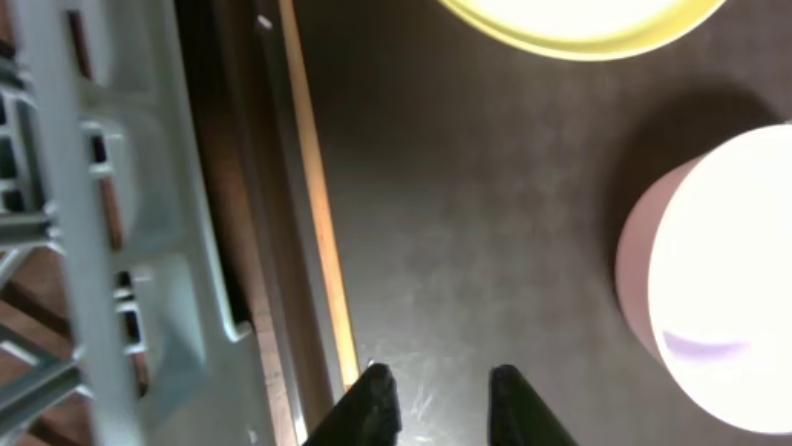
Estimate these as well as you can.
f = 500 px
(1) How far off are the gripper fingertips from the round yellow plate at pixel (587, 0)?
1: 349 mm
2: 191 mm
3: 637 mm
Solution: 2: 191 mm
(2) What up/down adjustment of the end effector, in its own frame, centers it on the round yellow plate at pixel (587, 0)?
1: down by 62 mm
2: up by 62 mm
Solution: 2: up by 62 mm
